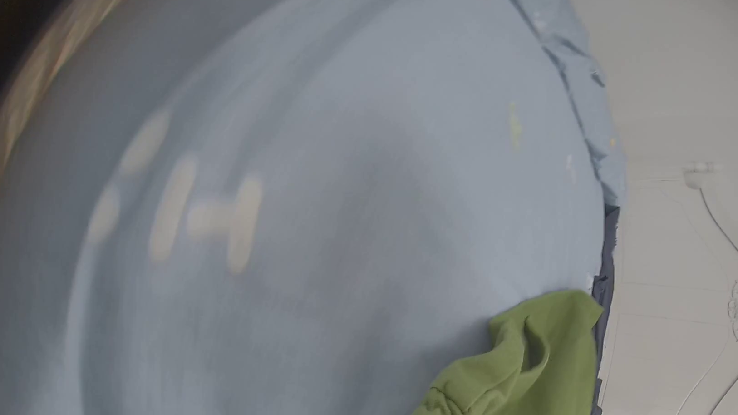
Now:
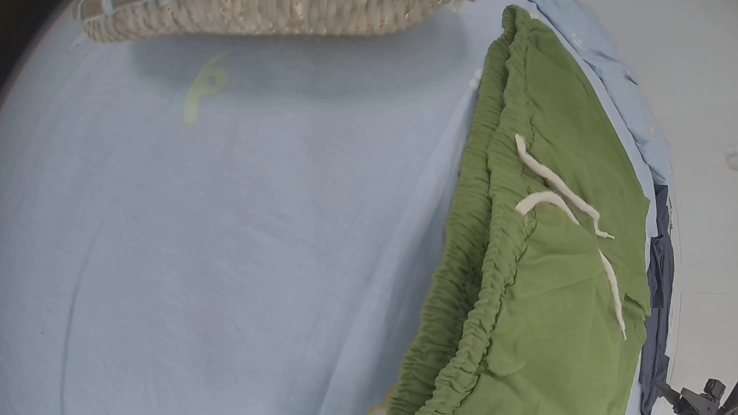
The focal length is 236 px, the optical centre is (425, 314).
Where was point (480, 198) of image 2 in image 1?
moved
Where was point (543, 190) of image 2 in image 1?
moved
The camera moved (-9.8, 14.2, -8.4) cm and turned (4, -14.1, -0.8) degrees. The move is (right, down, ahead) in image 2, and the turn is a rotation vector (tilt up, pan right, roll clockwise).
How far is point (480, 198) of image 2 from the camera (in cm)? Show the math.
Match in image 1: it moved, so can't triangulate
Depth by eye ~ 12.8 cm
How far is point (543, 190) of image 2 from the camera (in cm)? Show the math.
Match in image 1: it moved, so can't triangulate
Depth by eye ~ 13.8 cm
